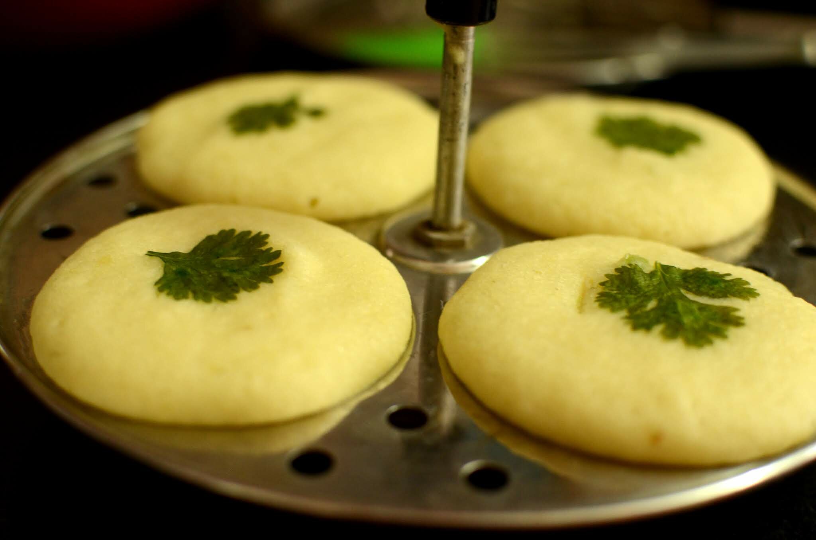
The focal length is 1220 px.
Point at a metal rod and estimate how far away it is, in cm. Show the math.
Pixel: (454, 127)
Edges: (446, 230), (460, 26)
Apparent span = √((460 − 446)² + (230 − 26)²) = 204 px
Actual span ≈ 4.5 cm
Distance = focal length × actual span / apparent span = 1220 × 4.5 / 204 = 26.9 cm
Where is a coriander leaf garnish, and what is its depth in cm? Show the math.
Pixel: (671, 299)
Edges: (600, 284), (756, 296)
Apparent span = √((756 − 600)² + (296 − 284)²) = 156 px
Actual span ≈ 3.2 cm
Distance = focal length × actual span / apparent span = 1220 × 3.2 / 156 = 25.0 cm
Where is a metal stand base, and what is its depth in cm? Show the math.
Pixel: (439, 245)
Edges: (380, 240), (499, 248)
Apparent span = √((499 − 380)² + (248 − 240)²) = 119 px
Actual span ≈ 2.8 cm
Distance = focal length × actual span / apparent span = 1220 × 2.8 / 119 = 28.7 cm
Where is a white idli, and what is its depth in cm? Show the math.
Pixel: (219, 339)
Edges: (30, 329), (409, 315)
Apparent span = √((409 − 30)² + (329 − 315)²) = 379 px
Actual span ≈ 7.5 cm
Distance = focal length × actual span / apparent span = 1220 × 7.5 / 379 = 24.1 cm
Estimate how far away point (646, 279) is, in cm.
25.2
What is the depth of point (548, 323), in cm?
24.4
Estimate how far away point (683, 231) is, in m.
0.287
